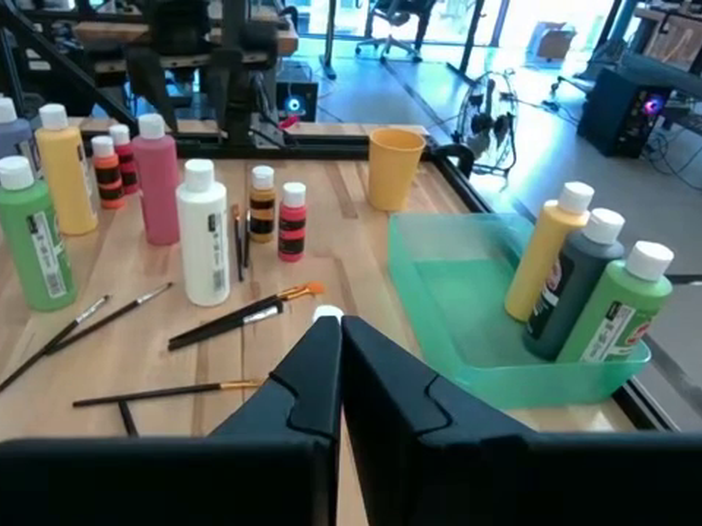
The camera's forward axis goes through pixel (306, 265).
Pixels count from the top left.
Relative to the camera, what is the 3D location of the green paint bottle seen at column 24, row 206? Give three values in metres along the axes x right, y down, z forward.
Answer:
(-0.254, -0.047, 0.431)
